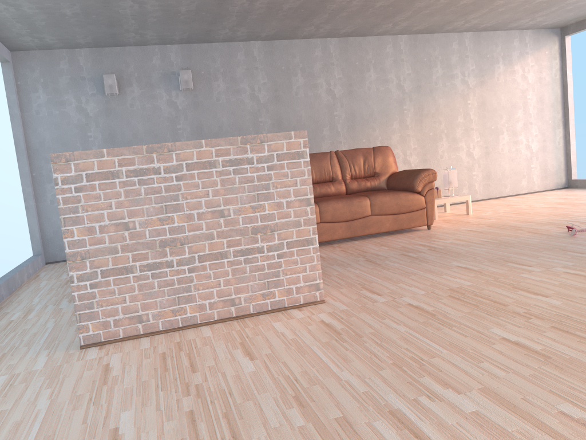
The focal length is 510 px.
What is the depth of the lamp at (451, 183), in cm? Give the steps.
Edges: (452, 167), (453, 195)
Physical span ≈ 36.1 cm
Apparent span = √((453 - 452)² + (195 - 167)²) = 28 px
Depth = focal length · physical span / apparent span = 510 · 36.1 / 28 = 657.5 cm
